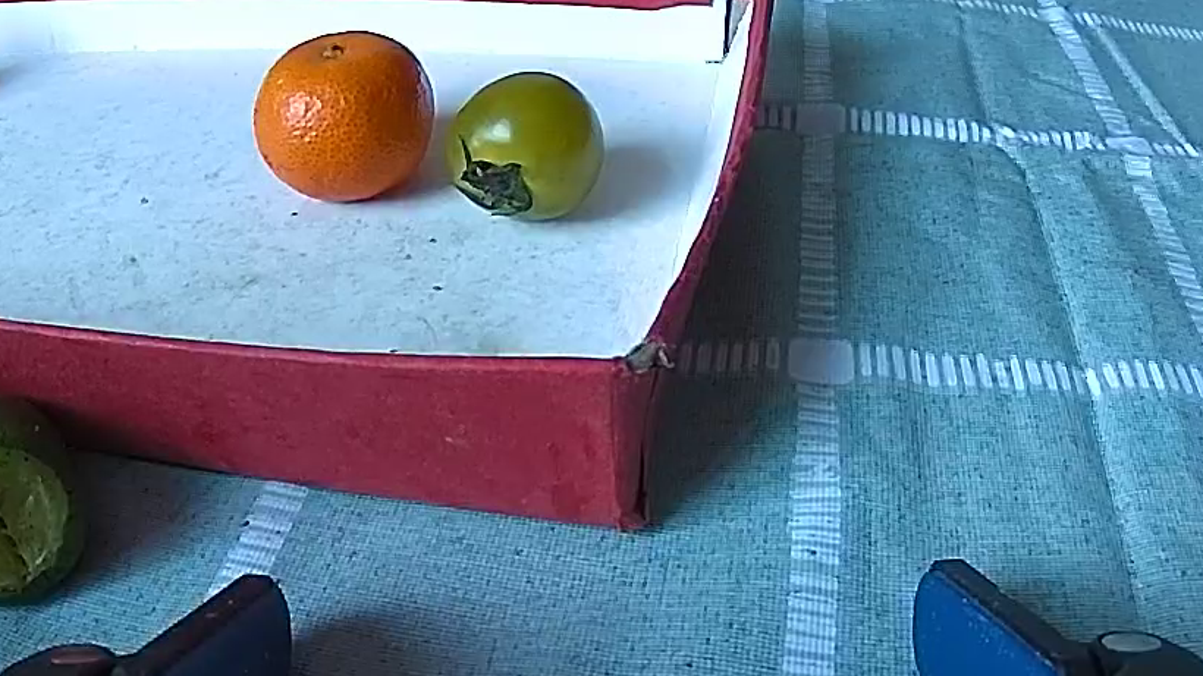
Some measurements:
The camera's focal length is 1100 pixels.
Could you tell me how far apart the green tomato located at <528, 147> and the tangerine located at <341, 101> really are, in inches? 1.8 inches
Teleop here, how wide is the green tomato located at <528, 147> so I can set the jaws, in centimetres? 3.4 centimetres
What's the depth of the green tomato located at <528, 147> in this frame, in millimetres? 230 millimetres
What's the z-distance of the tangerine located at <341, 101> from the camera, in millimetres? 237 millimetres
